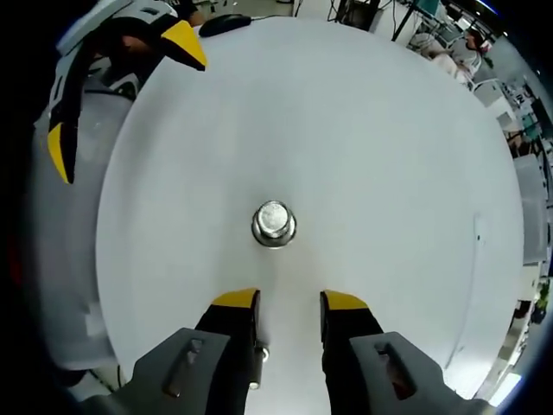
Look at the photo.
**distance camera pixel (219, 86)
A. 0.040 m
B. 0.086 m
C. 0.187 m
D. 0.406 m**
C

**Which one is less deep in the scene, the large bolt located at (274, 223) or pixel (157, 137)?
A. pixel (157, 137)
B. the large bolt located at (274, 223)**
B

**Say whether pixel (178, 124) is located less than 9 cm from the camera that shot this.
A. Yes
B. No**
B

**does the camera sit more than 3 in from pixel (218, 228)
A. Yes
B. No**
A

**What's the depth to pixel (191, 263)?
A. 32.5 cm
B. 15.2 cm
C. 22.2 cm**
B

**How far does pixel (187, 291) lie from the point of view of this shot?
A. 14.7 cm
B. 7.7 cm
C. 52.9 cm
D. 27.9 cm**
A

